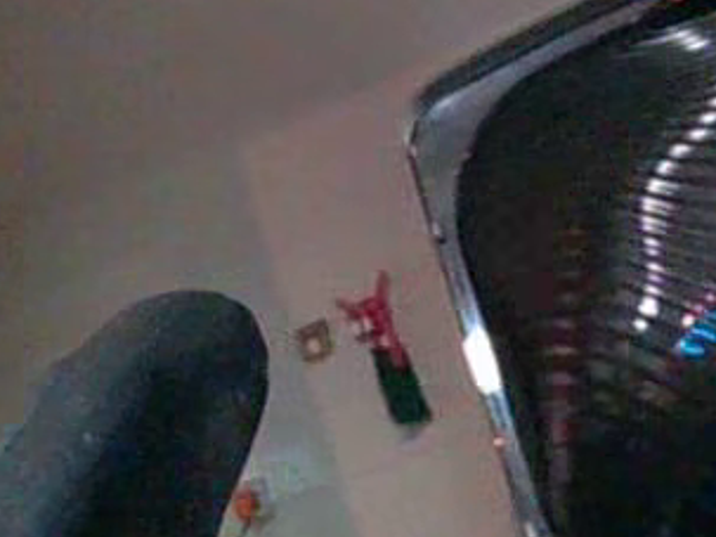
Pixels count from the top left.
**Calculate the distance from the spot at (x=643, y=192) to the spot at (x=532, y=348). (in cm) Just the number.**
11.7

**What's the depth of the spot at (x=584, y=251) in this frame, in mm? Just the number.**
569

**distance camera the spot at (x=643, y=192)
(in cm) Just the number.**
56.5

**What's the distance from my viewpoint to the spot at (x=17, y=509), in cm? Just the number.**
6.6

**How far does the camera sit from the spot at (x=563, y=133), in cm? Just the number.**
60.4

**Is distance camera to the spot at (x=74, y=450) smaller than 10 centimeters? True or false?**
True.

